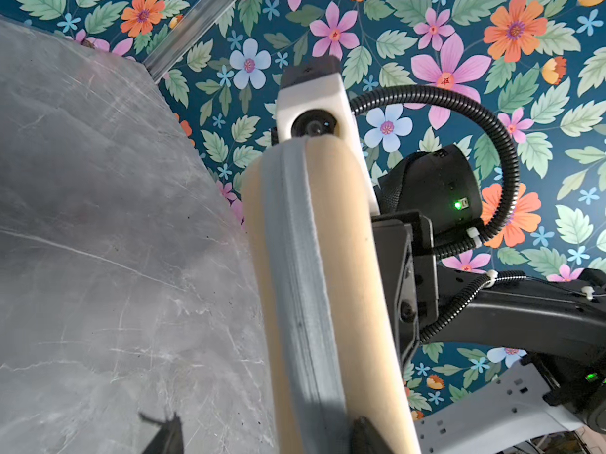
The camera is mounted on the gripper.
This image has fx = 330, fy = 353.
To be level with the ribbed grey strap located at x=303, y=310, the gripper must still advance 1.6 cm.
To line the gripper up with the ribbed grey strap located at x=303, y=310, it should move 0.9 cm right and 3.0 cm up.
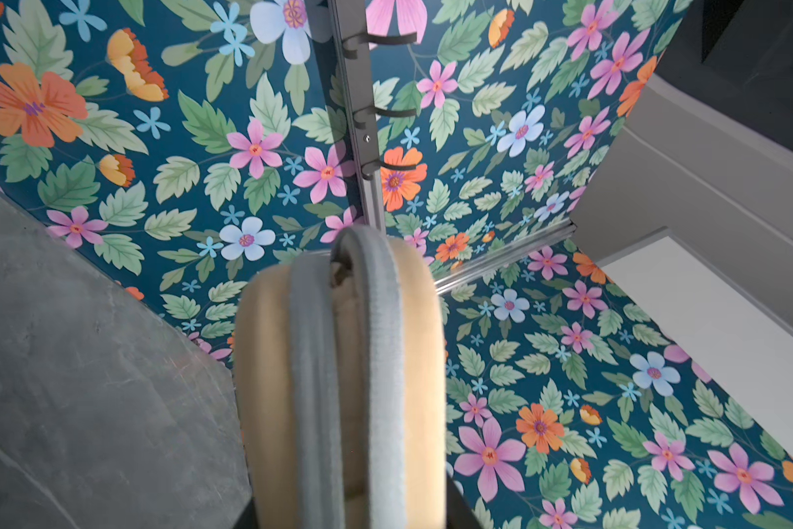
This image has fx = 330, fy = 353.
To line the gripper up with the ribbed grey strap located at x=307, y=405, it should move 1.1 cm left and 4.0 cm up.
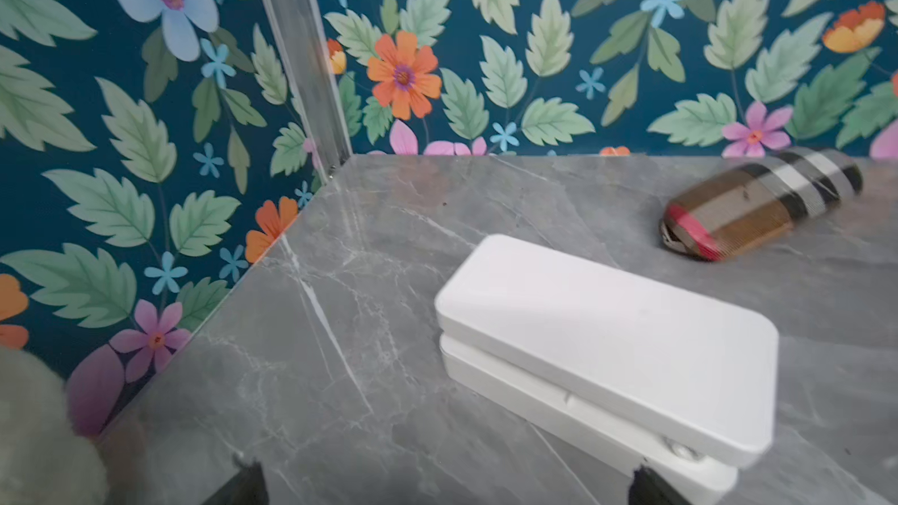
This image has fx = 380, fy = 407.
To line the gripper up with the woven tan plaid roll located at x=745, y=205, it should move 20.3 cm right and 0.7 cm up.
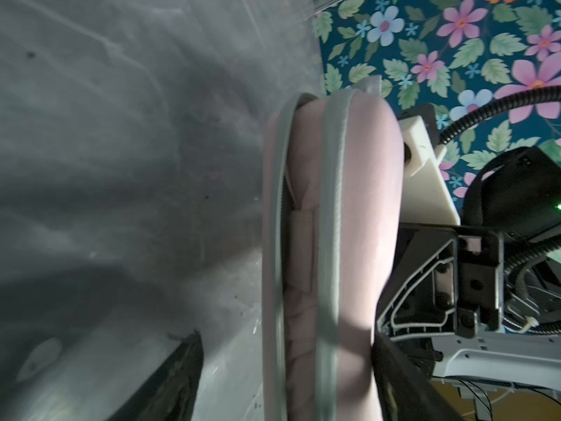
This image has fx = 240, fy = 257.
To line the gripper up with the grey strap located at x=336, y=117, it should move 1.6 cm right and 7.9 cm up.
